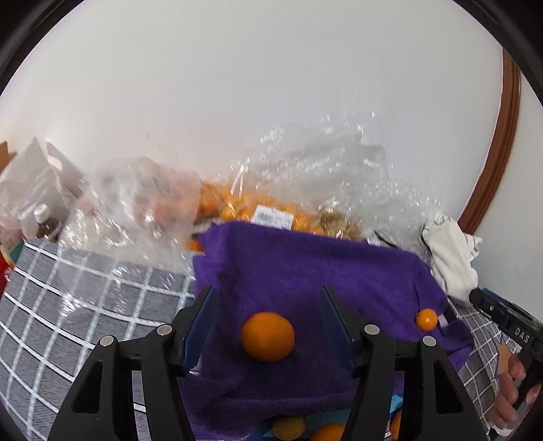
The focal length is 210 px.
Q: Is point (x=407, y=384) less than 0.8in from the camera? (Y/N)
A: N
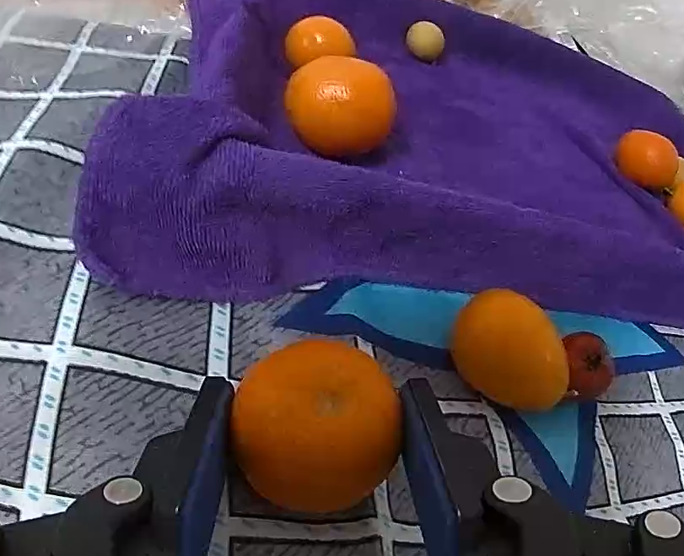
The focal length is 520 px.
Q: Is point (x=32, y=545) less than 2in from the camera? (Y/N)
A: N
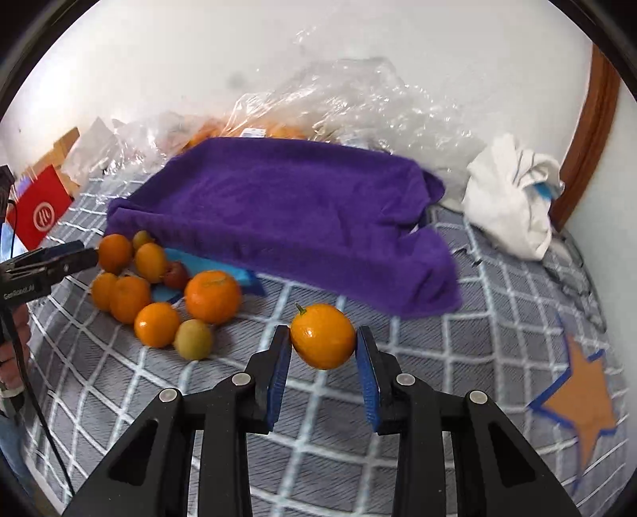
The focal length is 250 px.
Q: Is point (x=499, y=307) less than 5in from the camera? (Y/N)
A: N
